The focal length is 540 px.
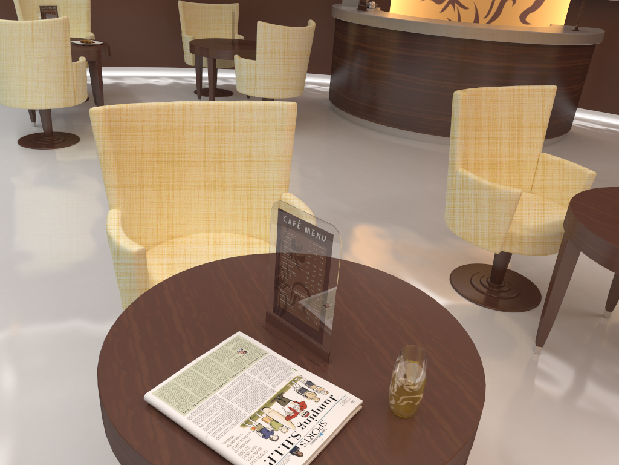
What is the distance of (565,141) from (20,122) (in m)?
5.45

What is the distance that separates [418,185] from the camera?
13.8 feet

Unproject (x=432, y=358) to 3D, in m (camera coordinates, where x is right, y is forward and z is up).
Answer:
(0.29, 1.25, -0.29)

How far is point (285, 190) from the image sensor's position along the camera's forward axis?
211 centimetres

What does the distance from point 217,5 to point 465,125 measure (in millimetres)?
4940

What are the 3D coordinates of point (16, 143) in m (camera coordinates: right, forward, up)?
(-2.41, 4.41, 0.73)

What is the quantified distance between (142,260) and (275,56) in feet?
11.7

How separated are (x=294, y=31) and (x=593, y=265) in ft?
10.1

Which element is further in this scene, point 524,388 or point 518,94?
point 518,94

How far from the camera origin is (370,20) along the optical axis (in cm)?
514

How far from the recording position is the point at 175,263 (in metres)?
1.97

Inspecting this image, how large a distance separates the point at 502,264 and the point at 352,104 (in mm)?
3308

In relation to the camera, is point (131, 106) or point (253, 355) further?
point (131, 106)

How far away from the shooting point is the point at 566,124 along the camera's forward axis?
5.57m

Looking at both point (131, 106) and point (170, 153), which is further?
point (170, 153)

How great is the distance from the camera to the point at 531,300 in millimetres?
2777

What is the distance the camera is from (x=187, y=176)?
2.11 m

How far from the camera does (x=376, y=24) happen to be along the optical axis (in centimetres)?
510

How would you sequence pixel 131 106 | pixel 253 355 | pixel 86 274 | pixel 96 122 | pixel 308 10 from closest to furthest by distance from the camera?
pixel 253 355
pixel 96 122
pixel 131 106
pixel 86 274
pixel 308 10

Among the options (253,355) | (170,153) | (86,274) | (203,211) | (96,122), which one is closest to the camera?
(253,355)

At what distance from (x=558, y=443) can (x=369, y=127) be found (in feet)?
13.5

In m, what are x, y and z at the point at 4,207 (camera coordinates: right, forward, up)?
(-1.89, 3.32, 0.15)

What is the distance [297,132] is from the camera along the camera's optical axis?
5.30 meters
